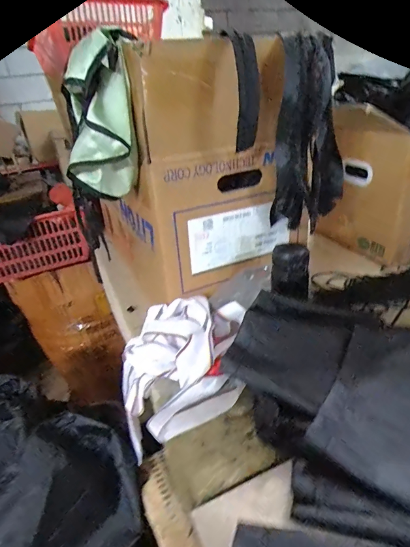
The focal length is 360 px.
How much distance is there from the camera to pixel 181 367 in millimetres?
561

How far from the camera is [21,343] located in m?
1.33

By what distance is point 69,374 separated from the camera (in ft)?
4.43

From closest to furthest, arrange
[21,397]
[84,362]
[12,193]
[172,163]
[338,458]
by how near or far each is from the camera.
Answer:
[338,458] < [172,163] < [21,397] < [84,362] < [12,193]

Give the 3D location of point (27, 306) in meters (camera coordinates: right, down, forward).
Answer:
(-0.580, 0.108, 1.193)

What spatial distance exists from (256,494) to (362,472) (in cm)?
11.4

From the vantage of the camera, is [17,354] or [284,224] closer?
[284,224]

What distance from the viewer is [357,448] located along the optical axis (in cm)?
39.5

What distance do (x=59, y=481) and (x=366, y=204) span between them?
85.1 cm

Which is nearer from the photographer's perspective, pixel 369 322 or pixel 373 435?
pixel 373 435

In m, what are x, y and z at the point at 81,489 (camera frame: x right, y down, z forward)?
(-0.232, 0.406, 0.685)

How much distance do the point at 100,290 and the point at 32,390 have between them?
1.206 ft

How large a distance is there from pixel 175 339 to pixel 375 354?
11.89 inches

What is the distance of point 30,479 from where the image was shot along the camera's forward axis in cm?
66.0

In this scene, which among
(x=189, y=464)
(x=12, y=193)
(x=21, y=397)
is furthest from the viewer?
(x=12, y=193)

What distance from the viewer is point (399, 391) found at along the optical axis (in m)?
0.48

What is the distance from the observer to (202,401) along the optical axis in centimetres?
53.6

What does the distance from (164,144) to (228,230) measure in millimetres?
186

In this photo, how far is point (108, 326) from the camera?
4.007ft

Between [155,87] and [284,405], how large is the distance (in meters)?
0.44

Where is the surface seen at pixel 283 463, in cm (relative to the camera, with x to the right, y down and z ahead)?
(9.1, 22.0, 42.3)

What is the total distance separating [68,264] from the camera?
108.7 centimetres

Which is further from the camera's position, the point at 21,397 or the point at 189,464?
the point at 21,397
